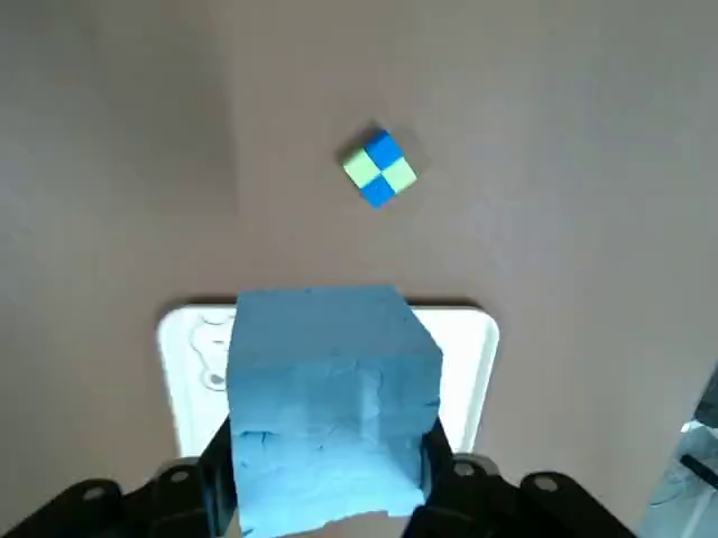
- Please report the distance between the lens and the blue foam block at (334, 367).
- 116 millimetres
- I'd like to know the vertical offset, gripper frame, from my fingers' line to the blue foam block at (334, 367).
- up: 33 millimetres
